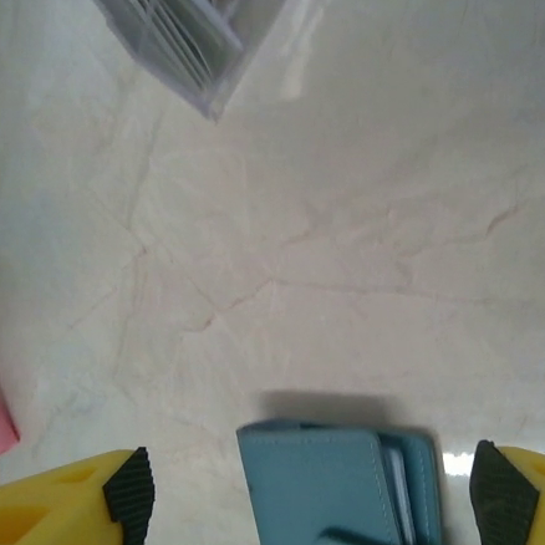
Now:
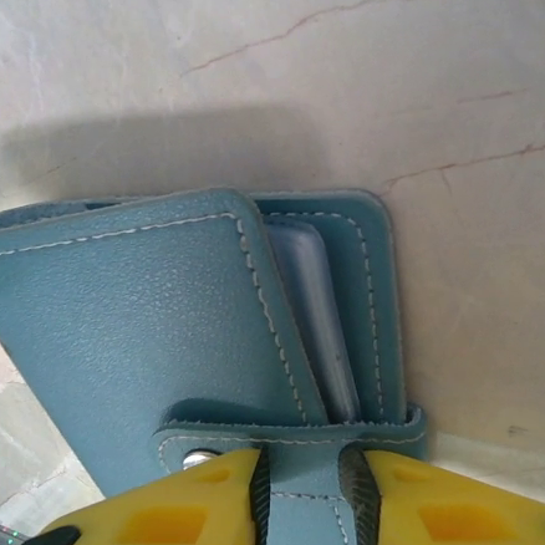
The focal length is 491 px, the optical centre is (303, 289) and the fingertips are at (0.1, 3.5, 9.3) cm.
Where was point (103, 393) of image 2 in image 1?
[293, 516]
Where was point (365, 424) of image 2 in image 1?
out of view
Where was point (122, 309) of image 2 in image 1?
[315, 476]
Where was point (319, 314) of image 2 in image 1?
[399, 489]
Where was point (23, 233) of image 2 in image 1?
[282, 436]
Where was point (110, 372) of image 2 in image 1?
[300, 505]
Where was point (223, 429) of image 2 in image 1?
out of view
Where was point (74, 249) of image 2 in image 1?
[301, 445]
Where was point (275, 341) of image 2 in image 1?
[381, 501]
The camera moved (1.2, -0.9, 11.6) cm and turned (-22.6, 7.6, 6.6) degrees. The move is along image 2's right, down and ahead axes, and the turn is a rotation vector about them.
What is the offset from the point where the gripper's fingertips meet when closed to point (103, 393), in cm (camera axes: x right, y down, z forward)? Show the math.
Match in image 1: (293, 516)
Lens distortion: small
With the camera's turn undone = (293, 516) rotated by (22.6, -7.6, -6.6) degrees = (244, 312)
Shift in x = 244 - 103 = 141 px
Pixels from centre = 244 - 303 = -59 px
Depth = (focal length * move right - pixels from centre * move ahead) / shift = (491 * 1.2 - (-59) * 11.6) / 141 = (589.2 - (-684.4)) / 141 = 1273.6 / 141 = 9.0 cm
Right of the camera = (x - centre x) * depth / focal length = (103 - 303) * 9.0 / 491 = -3.7 cm
Down from the camera = (y - centre y) * depth / focal length = (393 - 289) * 9.0 / 491 = 1.9 cm
From the fingertips = (right, down, depth) - fingertips = (-3.7, 1.9, 9.0) - (0.1, 3.5, 9.3) = (-3.8, -1.6, -0.3) cm
Is that point where the fingertips would close? maybe
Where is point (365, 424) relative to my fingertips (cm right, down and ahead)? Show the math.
Match in image 1: out of view, so can't triangulate
Depth by eye ≈ 8.4 cm
Right of the camera = (x - centre x) * depth / focal length = (365 - 303) * 8.4 / 491 = 1.1 cm
Down from the camera = (y - centre y) * depth / focal length = (424 - 289) * 8.4 / 491 = 2.3 cm
From the fingertips = (right, down, depth) - fingertips = (1.1, 2.3, 8.4) - (0.1, 3.5, 9.3) = (1.0, -1.2, -0.9) cm
Is that point where the fingertips would close? maybe
